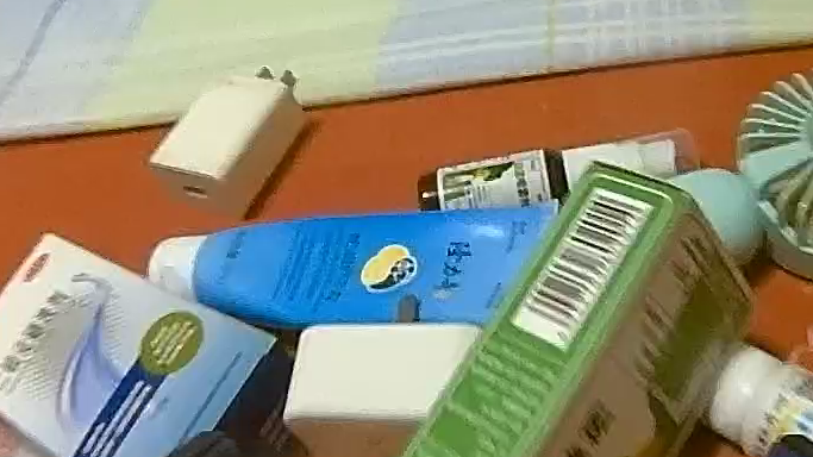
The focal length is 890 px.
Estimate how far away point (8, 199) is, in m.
0.37
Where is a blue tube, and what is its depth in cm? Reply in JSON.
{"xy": [373, 271], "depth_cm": 26.9}
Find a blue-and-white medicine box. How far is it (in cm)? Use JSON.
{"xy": [110, 362], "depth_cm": 24.9}
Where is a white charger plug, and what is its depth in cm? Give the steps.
Pixel: (225, 144)
Edge pixels: (189, 198), (275, 78)
Span in the image = √((275 − 189)² + (198 − 78)²) = 148 px
Actual span ≈ 5.7 cm
Distance = focal length × actual span / span in the image = 890 × 5.7 / 148 = 34.3 cm
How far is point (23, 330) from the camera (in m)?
0.27
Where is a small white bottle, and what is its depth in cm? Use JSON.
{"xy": [800, 407], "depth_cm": 20.8}
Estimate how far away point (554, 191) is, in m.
0.28
